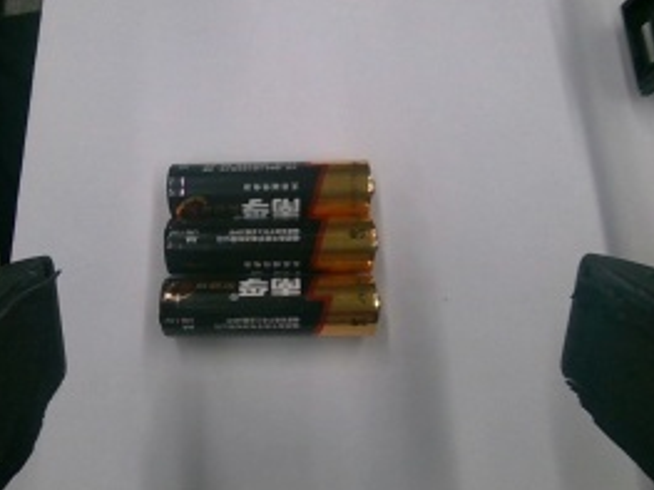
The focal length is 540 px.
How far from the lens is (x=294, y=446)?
124mm

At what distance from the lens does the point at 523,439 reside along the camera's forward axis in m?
0.129

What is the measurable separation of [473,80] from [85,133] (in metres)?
0.108

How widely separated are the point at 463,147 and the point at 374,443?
79 mm

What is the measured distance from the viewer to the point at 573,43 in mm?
159

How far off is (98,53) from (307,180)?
77mm

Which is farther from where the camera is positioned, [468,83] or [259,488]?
[468,83]

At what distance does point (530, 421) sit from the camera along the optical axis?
0.427ft

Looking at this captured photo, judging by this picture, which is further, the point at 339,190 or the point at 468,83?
the point at 468,83

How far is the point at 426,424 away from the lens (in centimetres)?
12.8

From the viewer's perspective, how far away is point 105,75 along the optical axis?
14.8 cm

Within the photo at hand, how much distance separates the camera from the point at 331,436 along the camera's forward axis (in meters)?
0.125

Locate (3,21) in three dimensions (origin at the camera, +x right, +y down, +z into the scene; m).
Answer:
(-0.166, -0.115, 0.258)

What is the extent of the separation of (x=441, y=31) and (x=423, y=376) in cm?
9.6

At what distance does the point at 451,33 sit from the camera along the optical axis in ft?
0.518

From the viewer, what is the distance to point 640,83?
0.148 m

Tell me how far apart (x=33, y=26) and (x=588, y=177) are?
0.261 meters

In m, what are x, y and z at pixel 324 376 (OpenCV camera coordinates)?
(-0.001, 0.031, 0.129)

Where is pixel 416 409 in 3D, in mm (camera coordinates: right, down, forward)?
(20, 38, 129)

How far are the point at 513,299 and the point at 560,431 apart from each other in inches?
1.23

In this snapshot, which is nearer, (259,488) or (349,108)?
(259,488)
